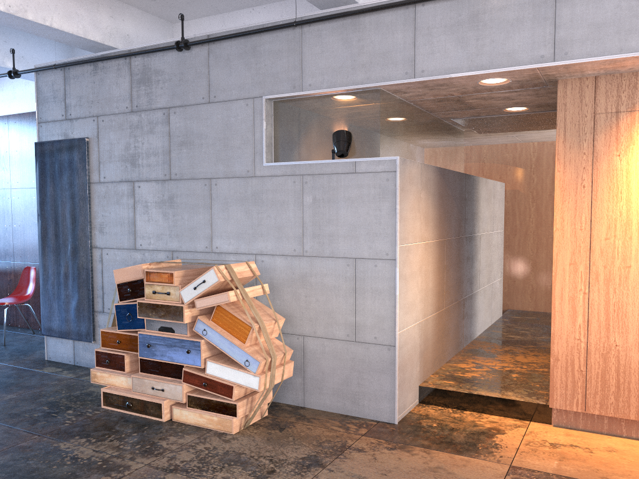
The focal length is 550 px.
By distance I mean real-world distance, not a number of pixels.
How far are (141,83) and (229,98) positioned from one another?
3.68 ft

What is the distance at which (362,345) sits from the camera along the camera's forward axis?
4.56 meters

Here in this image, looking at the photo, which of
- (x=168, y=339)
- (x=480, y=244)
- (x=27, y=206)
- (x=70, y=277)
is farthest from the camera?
(x=27, y=206)

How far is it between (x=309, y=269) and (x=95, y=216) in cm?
270

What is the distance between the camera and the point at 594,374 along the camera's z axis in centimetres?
422

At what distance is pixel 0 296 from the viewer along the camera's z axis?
8.46m

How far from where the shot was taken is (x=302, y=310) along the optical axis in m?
4.80

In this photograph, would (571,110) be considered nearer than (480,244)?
Yes

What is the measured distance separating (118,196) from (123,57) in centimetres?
139

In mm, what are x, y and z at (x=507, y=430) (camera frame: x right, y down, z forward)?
(1289, 1402, 4338)

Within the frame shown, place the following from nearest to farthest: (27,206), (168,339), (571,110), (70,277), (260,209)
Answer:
(571,110) < (168,339) < (260,209) < (70,277) < (27,206)

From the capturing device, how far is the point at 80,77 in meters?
5.89

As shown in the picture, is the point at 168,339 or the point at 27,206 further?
the point at 27,206

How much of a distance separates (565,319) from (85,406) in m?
4.13

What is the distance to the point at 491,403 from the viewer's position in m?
4.65

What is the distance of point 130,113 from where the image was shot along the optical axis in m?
5.59

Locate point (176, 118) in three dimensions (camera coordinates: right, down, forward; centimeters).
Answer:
(-160, -128, 532)

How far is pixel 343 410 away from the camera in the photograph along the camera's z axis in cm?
468

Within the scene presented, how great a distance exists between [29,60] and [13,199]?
2255 millimetres

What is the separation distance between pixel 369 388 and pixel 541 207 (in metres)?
5.19

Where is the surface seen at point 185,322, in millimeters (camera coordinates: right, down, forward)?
(-1252, 567, 4399)

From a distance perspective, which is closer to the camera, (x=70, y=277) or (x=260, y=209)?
(x=260, y=209)

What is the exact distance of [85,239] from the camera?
19.6 ft
